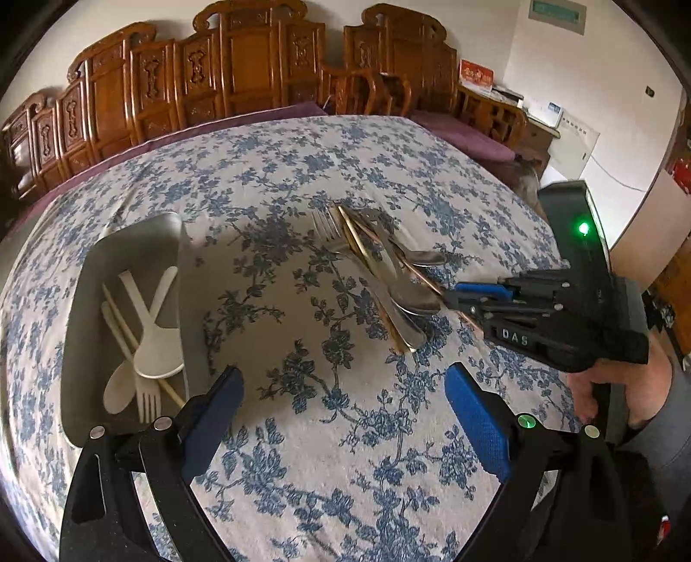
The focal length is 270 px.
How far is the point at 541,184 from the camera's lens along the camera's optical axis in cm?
133.4

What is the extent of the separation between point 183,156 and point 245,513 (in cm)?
57.2

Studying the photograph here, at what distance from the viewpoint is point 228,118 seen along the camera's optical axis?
872 millimetres

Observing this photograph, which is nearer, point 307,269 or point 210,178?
point 307,269

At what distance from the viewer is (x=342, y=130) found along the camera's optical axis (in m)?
0.505

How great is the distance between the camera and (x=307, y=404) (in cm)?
17.5

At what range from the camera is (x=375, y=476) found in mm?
147

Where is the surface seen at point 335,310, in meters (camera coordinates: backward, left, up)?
(-0.225, 0.008, -0.013)

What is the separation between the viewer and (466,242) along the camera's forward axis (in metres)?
0.300

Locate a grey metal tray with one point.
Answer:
(87, 346)

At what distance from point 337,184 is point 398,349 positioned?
0.249 m

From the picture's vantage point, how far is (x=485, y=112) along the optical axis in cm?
101.2

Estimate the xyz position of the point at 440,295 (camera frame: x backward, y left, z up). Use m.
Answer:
(-0.244, -0.091, -0.001)

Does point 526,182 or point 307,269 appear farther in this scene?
point 526,182

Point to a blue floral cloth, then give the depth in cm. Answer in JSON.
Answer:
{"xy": [302, 172], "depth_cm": 36.5}

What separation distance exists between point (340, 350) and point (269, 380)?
5.9 centimetres

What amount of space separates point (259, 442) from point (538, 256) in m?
0.402

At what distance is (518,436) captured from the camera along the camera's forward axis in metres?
0.060

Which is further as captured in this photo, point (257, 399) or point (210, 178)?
point (210, 178)
